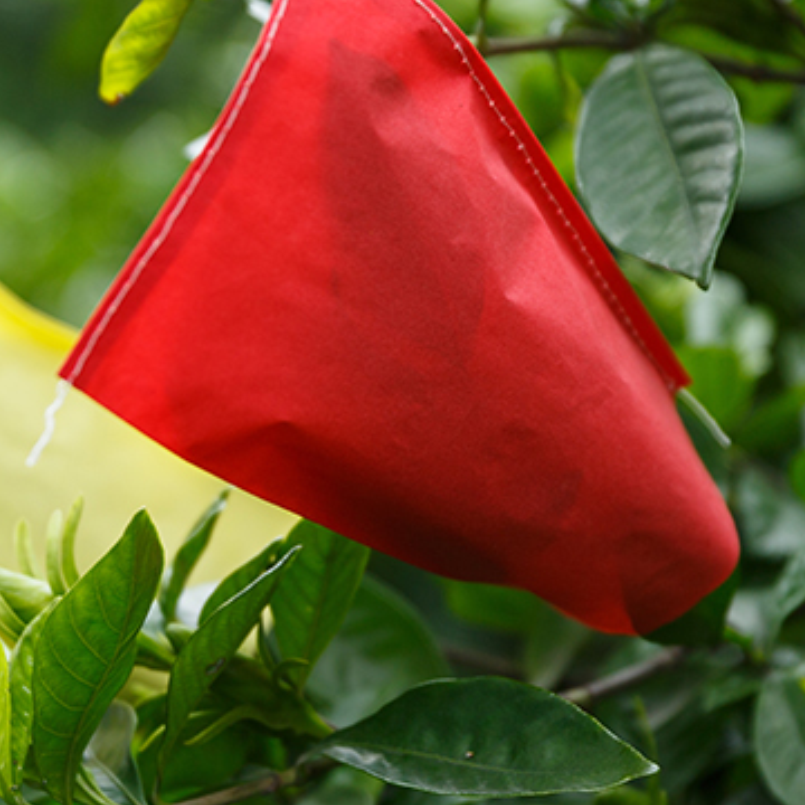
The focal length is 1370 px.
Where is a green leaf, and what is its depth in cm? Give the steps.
Position in the image: (486, 743)
Edges: (334, 734), (651, 765)
Span in pixels = √((651 - 334)² + (765 - 734)²) = 319 px
True span ≈ 7.5 cm
Depth = focal length · true span / span in pixels = 1370 · 7.5 / 319 = 32.2 cm
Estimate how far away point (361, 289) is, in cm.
30.6
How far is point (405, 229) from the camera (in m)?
0.310
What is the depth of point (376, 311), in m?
0.307
